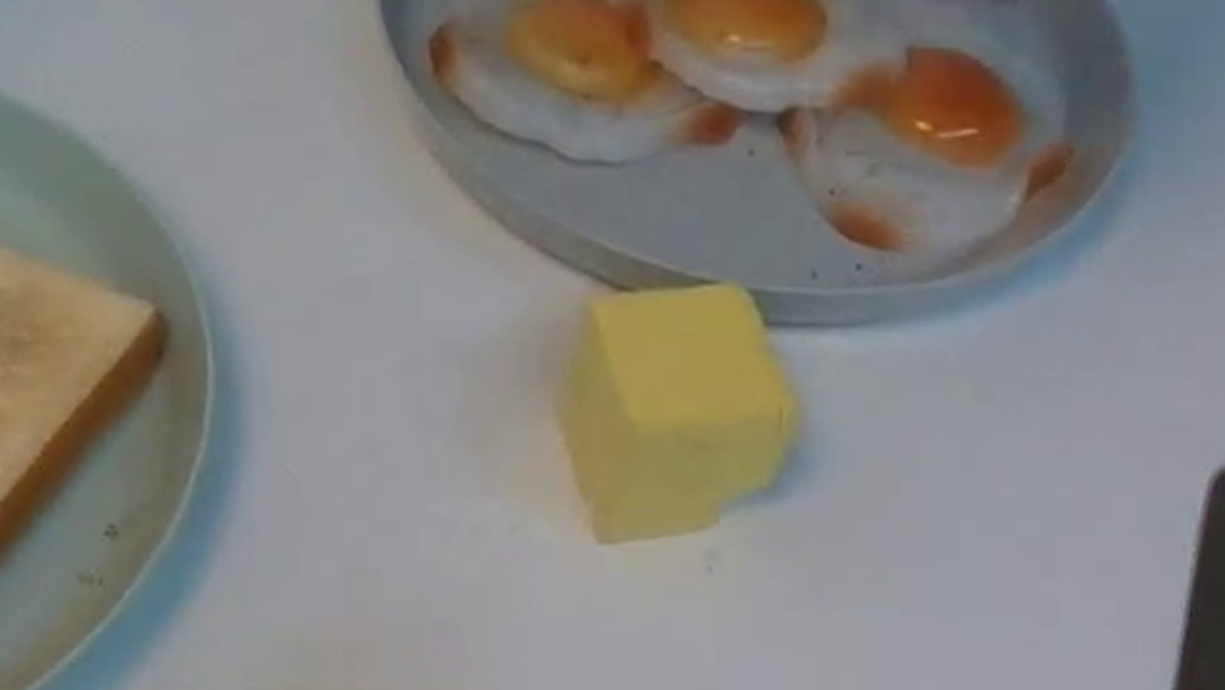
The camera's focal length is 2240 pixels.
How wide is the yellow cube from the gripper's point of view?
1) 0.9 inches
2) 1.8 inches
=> 2) 1.8 inches
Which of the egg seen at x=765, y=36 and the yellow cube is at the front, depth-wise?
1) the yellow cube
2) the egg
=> 1) the yellow cube
